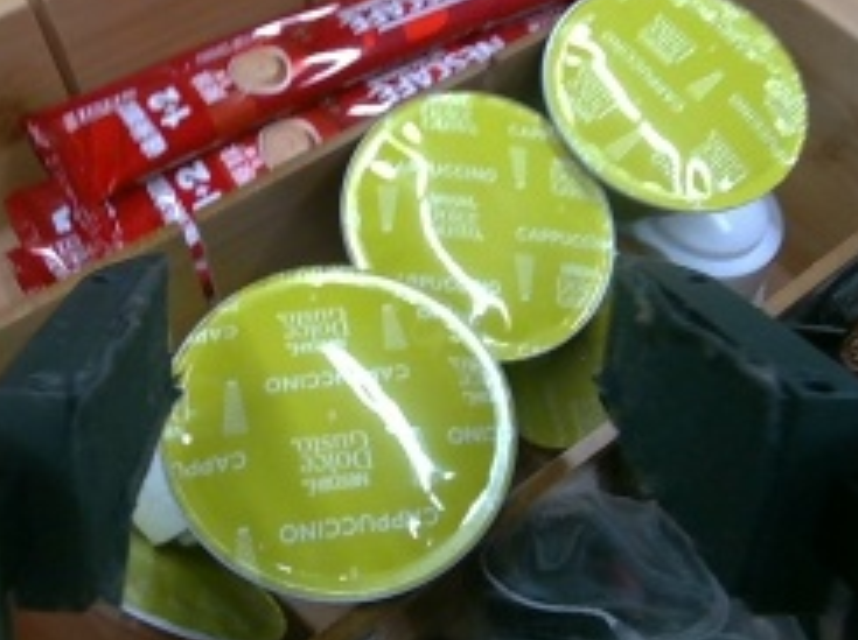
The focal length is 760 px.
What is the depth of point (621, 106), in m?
0.148
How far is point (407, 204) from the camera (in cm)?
13.8
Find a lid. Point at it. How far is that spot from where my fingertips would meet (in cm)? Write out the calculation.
Where the fingertips would meet: pixel (381, 299), depth ≈ 11.2 cm
Lid: pixel (341, 431), depth ≈ 9.5 cm
Ahead = object depth - fingertip depth = 9.5 - 11.2 = -1.7 cm
Right of the fingertips ≈ -0.6 cm
Down from the fingertips ≈ 1.6 cm
Total distance = √(ahead² + right² + down²) = √((-1.7)² + (-0.6)² + 1.6²) = 2.4 cm
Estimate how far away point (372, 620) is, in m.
0.094
